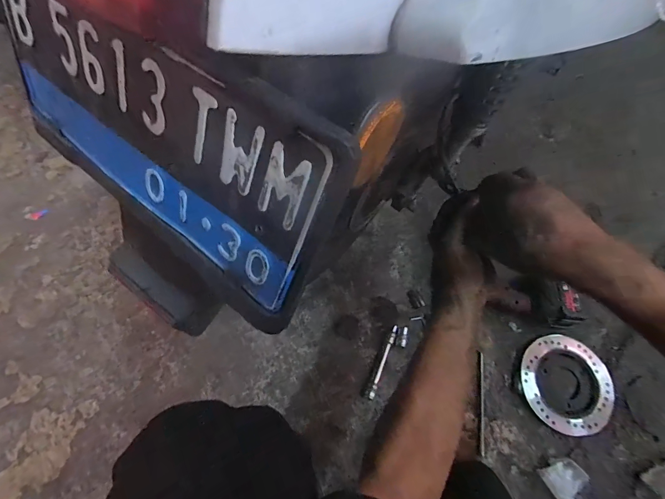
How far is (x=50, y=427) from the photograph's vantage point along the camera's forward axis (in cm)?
59.9

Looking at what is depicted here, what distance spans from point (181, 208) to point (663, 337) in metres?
0.381

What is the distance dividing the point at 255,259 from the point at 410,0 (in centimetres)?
15.0

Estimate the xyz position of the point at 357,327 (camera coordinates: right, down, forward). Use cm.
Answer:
(5.0, 15.5, 69.2)

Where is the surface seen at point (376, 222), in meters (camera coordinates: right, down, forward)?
(0.101, -0.062, 0.801)

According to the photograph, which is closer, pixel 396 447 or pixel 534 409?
pixel 396 447

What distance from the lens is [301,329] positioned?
683 mm

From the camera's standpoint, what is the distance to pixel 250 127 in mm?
171

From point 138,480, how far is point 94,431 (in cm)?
45.3

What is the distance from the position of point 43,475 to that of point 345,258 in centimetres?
63.2

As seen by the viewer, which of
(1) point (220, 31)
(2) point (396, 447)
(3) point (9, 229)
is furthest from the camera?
(3) point (9, 229)

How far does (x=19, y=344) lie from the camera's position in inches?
25.82

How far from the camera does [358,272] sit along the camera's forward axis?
0.747 metres

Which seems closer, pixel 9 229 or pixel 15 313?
pixel 15 313

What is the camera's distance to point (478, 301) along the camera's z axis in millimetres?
397

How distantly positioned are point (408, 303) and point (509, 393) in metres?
0.239

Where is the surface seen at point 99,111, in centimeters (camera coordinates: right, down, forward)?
(-15.6, -9.2, 23.3)

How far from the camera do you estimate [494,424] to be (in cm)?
60.8

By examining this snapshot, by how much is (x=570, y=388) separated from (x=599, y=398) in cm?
4.8

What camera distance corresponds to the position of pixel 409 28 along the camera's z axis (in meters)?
0.163

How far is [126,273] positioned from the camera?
326 mm

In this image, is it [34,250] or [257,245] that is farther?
[34,250]

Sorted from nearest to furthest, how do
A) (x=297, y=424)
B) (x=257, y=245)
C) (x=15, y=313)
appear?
1. (x=257, y=245)
2. (x=297, y=424)
3. (x=15, y=313)
